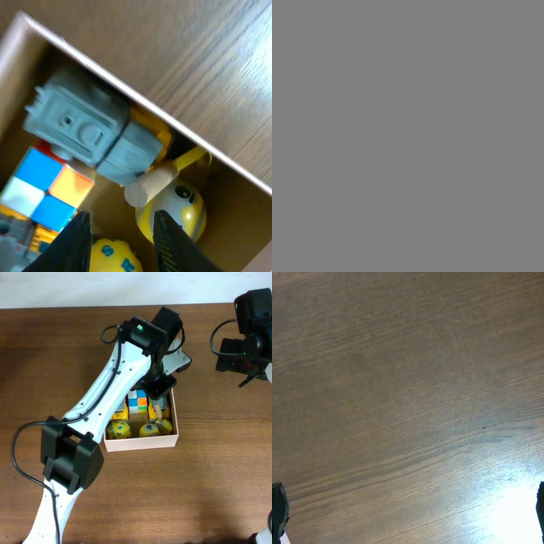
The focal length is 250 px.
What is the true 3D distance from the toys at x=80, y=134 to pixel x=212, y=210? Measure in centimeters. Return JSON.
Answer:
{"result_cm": 13.4}
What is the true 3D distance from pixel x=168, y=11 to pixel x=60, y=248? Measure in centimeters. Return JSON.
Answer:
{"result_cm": 19.1}
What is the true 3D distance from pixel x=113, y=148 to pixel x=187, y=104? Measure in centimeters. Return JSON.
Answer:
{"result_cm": 10.1}
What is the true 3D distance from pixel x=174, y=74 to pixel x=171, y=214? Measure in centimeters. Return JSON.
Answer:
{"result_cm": 11.5}
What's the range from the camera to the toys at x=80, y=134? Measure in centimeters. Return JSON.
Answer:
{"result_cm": 14.2}
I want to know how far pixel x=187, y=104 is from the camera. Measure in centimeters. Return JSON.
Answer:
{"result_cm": 22.0}
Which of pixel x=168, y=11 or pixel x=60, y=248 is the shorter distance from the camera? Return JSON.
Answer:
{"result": "pixel x=60, y=248"}
